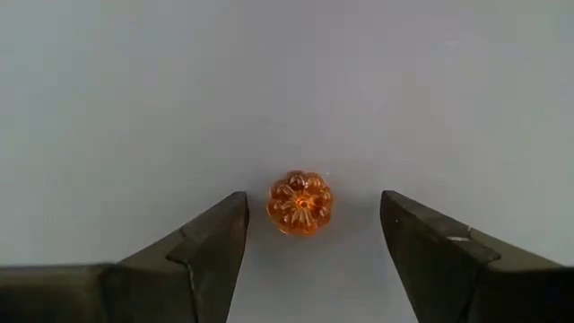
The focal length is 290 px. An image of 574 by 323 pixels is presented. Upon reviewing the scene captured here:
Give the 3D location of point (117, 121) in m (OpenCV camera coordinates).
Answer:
(-0.063, -0.015, 0.109)

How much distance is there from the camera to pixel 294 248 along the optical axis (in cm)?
10.9

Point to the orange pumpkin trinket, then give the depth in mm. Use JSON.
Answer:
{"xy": [300, 203], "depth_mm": 102}

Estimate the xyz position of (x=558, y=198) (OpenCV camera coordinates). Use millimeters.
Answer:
(110, 15, 117)

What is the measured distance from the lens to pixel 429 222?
0.259ft

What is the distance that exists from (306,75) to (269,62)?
0.60 inches

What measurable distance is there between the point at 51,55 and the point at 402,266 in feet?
0.479

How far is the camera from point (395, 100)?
0.379 ft

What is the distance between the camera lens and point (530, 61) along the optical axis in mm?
120

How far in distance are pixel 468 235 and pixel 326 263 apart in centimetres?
5.3

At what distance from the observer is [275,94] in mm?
113

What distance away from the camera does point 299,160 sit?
112 mm

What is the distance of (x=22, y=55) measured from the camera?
0.108 meters

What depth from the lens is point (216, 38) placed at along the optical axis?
113 millimetres

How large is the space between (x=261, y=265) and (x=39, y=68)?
111 mm
